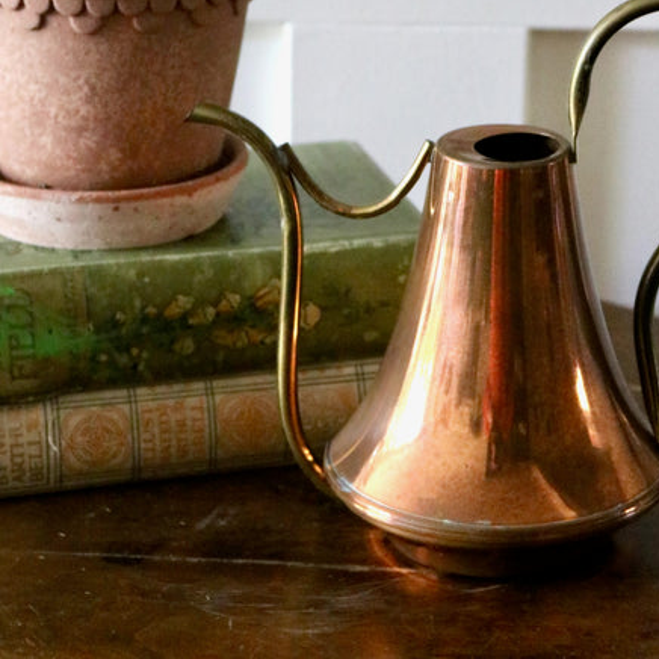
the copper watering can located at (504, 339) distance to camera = 91 cm
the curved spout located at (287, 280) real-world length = 17 cm
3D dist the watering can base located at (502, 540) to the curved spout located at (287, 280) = 15 cm
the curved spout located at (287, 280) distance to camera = 95 cm
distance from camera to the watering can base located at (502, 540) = 89 cm
